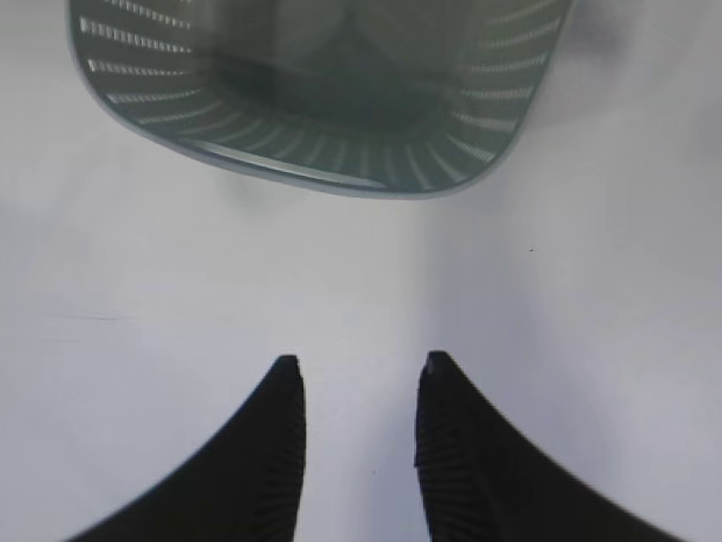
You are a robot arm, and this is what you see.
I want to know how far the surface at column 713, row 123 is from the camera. about 0.264 m
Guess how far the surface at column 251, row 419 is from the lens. about 0.091 m
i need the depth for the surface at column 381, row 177 about 0.206 m
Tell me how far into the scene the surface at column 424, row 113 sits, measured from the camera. about 0.265 m
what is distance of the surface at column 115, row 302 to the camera about 0.289 m
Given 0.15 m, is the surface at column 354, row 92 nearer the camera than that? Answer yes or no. no
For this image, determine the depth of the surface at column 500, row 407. about 0.298 m
